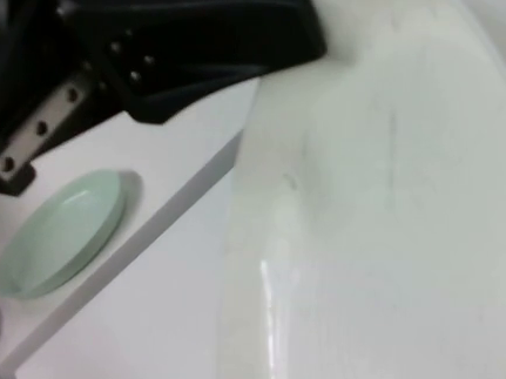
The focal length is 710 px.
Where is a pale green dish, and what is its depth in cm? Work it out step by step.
Location: (59, 234)
Edge pixels: (3, 295), (121, 177)
Size in pixels = √((121 - 3)² + (295 - 177)²) = 167 px
Actual size ≈ 16.6 cm
Depth = focal length × actual size / size in pixels = 710 × 16.6 / 167 = 70.6 cm
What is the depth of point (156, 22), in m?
0.199
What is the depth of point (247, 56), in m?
0.206
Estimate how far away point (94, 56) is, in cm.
21.1
